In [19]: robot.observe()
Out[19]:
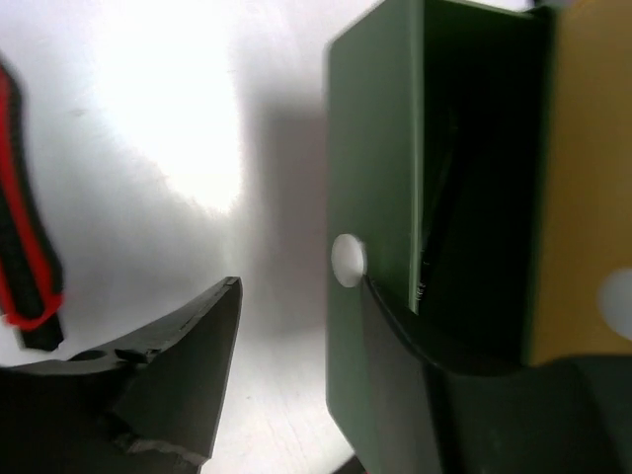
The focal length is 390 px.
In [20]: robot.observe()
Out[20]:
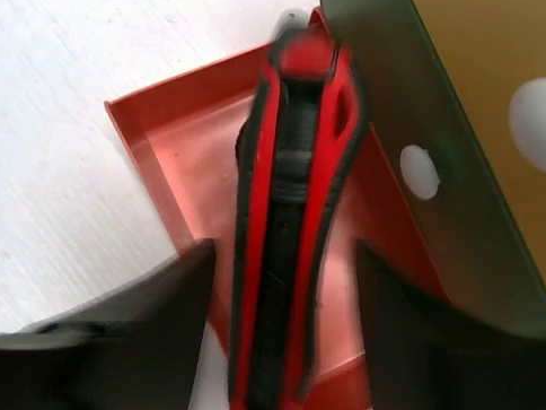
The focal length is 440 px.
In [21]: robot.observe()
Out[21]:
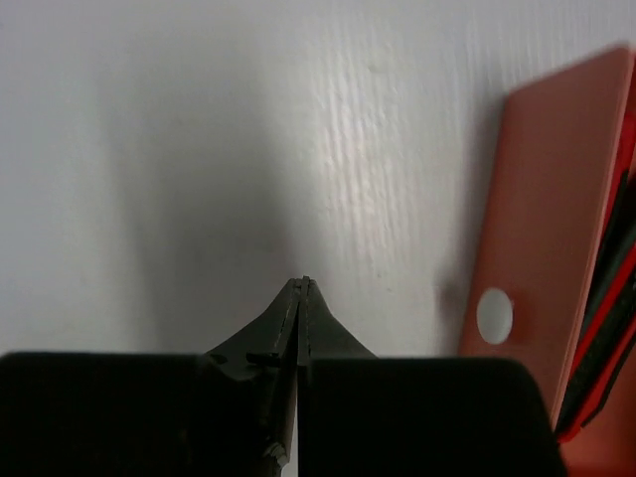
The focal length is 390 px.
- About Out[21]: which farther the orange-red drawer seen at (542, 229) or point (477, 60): point (477, 60)
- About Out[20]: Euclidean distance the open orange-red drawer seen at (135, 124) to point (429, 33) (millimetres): 172
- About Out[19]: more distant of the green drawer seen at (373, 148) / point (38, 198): point (38, 198)
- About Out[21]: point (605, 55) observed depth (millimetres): 115
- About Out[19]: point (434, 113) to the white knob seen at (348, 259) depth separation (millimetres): 38
